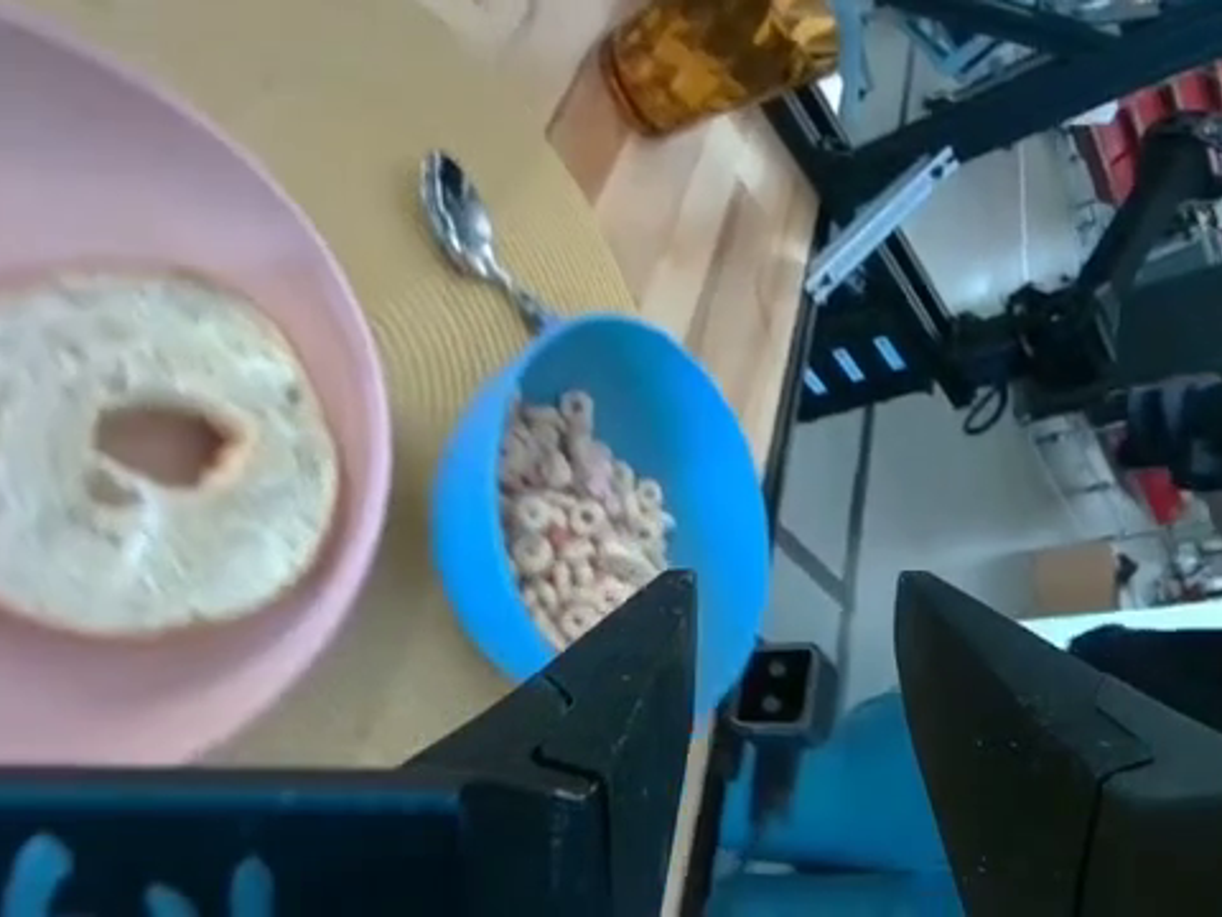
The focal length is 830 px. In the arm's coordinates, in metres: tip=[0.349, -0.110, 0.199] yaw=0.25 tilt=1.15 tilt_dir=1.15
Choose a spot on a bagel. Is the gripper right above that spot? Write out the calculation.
Bagel: pixel (113, 548)
Spot straight below the gripper: (180, 728)
Gap right in the image: about -0.027 m
Gap up in the image: about 0.040 m
Image right, in the arm's axes = (cos(yaw), sin(yaw)) = (cos(0.25), sin(0.25)) = (0.969, 0.247)
Image up, in the arm's axes = (-sin(yaw), cos(yaw)) = (-0.247, 0.969)
Move = gap right * image right + gap up * image up = -0.027 * (0.969, 0.247) + 0.040 * (-0.247, 0.969) = (-0.036, 0.032) m
Target = tip + move = (0.349, -0.110) + (-0.036, 0.032) = (0.313, -0.078) m
Distance to move = sqrt((-0.036)^2 + 0.032^2) = 0.048 m
Lined up (within 0.02 m)? 0.048 >= 0.02, so no
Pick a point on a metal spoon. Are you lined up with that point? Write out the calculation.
Metal spoon: pixel (454, 207)
Spot straight below the gripper: (180, 728)
Gap right in the image: about 0.052 m
Gap up in the image: about 0.216 m
Image right, in the arm's axes = (cos(yaw), sin(yaw)) = (cos(0.25), sin(0.25)) = (0.969, 0.247)
Image up, in the arm's axes = (-sin(yaw), cos(yaw)) = (-0.247, 0.969)
Move = gap right * image right + gap up * image up = 0.052 * (0.969, 0.247) + 0.216 * (-0.247, 0.969) = (-0.003, 0.222) m
Target = tip + move = (0.349, -0.110) + (-0.003, 0.222) = (0.346, 0.112) m
Distance to move = sqrt((-0.003)^2 + 0.222^2) = 0.222 m
Lined up (within 0.02 m)? 0.222 >= 0.02, so no
